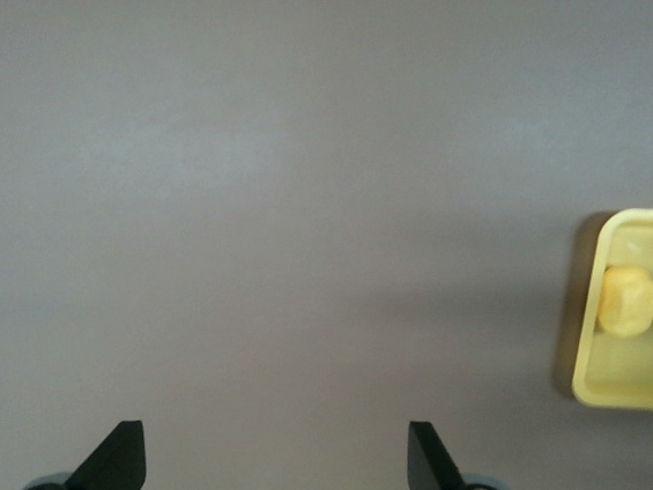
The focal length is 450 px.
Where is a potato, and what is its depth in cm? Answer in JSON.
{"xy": [628, 302], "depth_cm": 54.4}
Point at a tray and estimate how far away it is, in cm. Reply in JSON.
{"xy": [583, 348], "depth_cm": 58.6}
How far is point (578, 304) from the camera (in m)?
0.59
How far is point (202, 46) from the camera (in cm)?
55.5
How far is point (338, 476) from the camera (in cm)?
67.5
